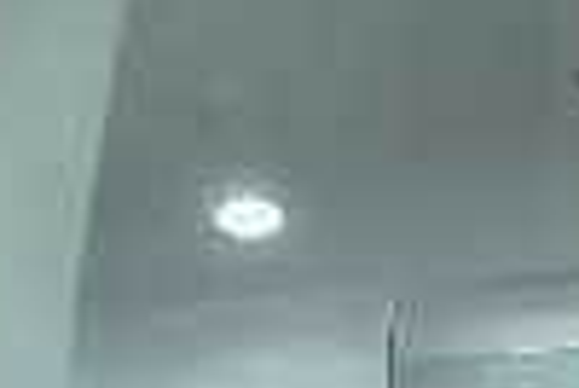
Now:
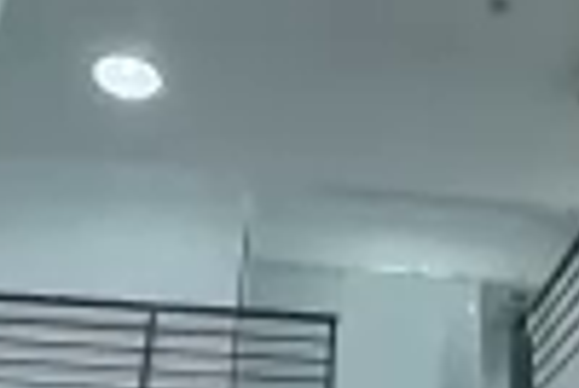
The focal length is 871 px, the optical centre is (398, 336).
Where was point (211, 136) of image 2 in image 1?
[340, 257]
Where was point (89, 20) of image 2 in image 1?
[203, 171]
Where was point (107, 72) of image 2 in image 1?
[228, 216]
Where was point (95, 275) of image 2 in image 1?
out of view
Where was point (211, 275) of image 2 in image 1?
out of view
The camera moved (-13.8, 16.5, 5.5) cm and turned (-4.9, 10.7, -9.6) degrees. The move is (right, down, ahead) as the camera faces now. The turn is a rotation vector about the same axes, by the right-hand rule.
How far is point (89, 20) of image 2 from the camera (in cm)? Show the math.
Same point in image 1: (203, 171)
Lens distortion: too large to triangulate
Depth by eye ~ 601.8 cm
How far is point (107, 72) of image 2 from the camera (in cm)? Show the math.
Same point in image 1: (228, 216)
Lens distortion: too large to triangulate
Depth by eye ~ 621.2 cm
